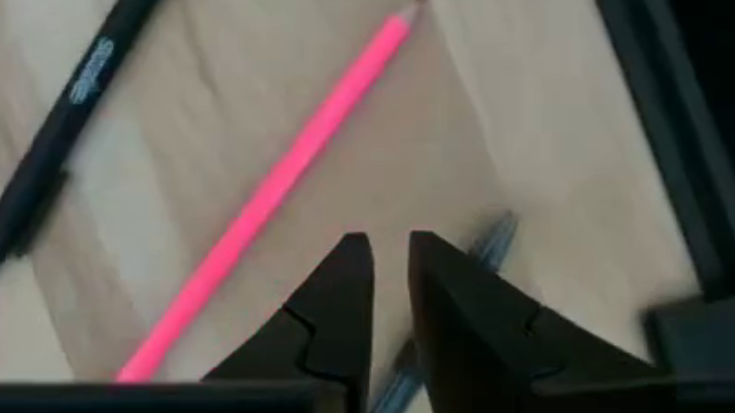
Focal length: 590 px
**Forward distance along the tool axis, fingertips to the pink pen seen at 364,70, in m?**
The forward offset of the pink pen seen at 364,70 from the gripper's fingertips along the gripper's axis is 0.068 m.

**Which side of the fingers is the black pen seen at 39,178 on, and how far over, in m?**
Lining my fingers up with the black pen seen at 39,178 takes a sideways move of 0.092 m left.

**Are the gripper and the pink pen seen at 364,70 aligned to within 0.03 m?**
Yes

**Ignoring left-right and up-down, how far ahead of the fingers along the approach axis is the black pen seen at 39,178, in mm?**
The approach depth from the fingertips to the black pen seen at 39,178 is about 56 mm.

